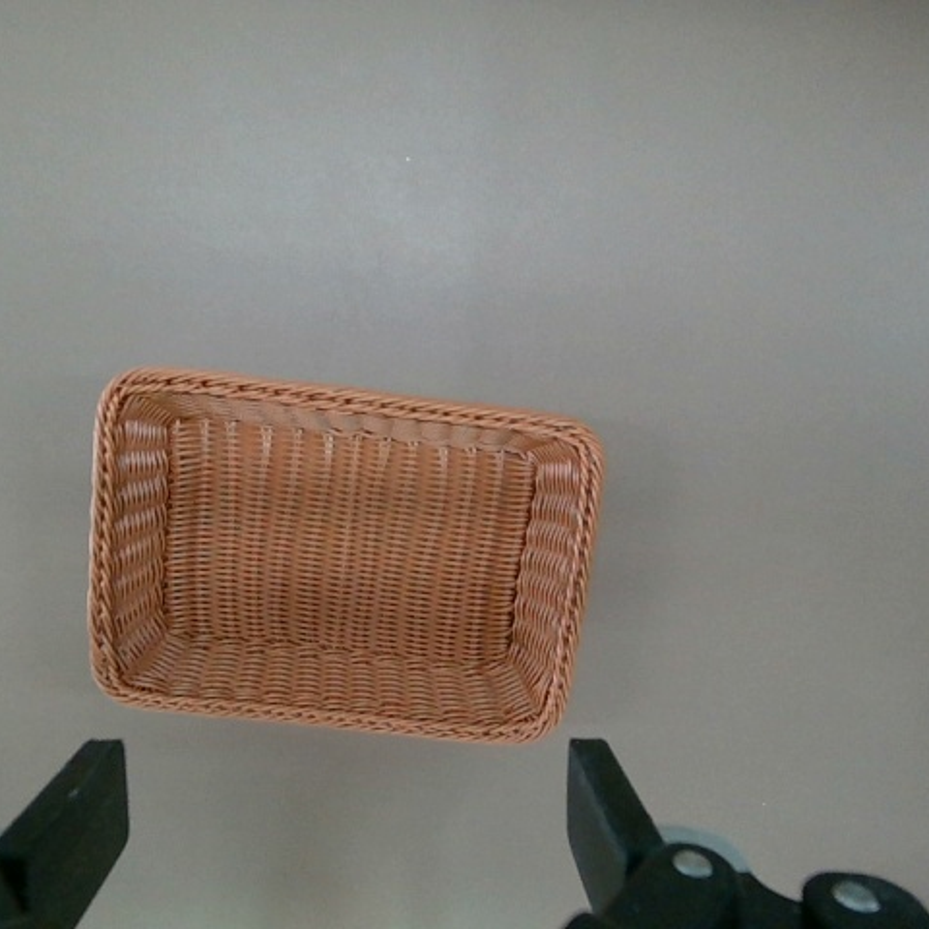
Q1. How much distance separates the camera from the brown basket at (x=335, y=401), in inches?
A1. 19.7 inches

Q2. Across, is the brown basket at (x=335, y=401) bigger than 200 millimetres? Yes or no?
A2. yes

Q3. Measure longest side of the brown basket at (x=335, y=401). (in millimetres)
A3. 342 millimetres

